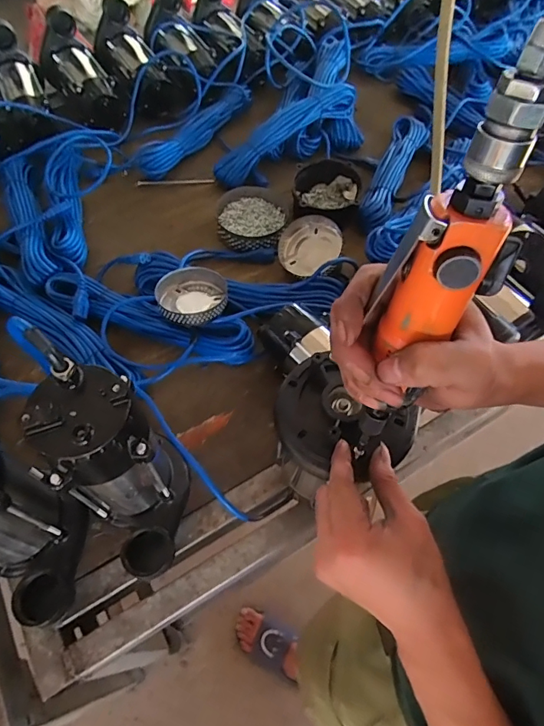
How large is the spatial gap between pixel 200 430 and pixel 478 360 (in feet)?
1.496

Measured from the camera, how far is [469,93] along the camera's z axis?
1.054 metres

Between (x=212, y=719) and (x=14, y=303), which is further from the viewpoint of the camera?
(x=212, y=719)

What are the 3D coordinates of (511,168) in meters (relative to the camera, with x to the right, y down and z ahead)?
(0.093, -0.075, 0.173)

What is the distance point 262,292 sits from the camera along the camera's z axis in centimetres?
71.1

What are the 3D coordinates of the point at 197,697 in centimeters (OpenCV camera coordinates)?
(-19.2, 85.6, 111.0)

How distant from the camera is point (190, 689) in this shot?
111.5cm

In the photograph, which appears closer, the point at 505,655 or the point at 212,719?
the point at 505,655

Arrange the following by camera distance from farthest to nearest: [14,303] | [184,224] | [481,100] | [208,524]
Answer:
[481,100] > [184,224] > [14,303] > [208,524]

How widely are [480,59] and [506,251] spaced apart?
122.7 centimetres

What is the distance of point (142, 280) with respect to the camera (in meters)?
0.725

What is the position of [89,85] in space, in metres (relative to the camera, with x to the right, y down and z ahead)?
(-0.388, -0.591, 0.937)

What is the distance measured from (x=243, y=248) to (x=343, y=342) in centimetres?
60.0

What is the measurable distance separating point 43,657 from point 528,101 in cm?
63.9

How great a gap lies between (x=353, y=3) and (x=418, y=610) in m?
1.480

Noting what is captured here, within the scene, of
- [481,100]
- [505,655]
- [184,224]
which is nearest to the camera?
[505,655]

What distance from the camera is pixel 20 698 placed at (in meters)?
0.497

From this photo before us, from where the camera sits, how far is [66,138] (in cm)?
86.9

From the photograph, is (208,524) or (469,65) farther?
(469,65)

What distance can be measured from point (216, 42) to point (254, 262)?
0.683 meters

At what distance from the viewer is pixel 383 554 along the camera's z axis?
0.939 ft

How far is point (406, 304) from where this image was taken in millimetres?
228

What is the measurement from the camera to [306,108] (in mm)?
911
